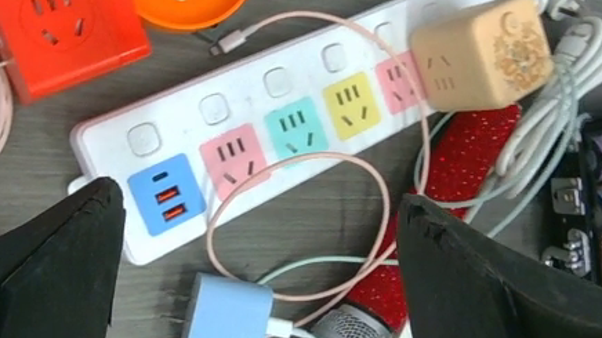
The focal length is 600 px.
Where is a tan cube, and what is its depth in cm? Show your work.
Position in the image: (478, 51)
Edge pixels: (422, 78), (546, 37)
Span in pixels = √((546 − 422)² + (78 − 37)²) = 131 px
Real span ≈ 7.7 cm
Depth = focal length × real span ÷ span in pixels = 600 × 7.7 ÷ 131 = 35.3 cm
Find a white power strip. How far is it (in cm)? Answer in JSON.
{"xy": [311, 97], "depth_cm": 35.2}
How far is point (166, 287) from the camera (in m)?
0.340
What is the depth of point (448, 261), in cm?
10.8
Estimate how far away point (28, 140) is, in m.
0.309
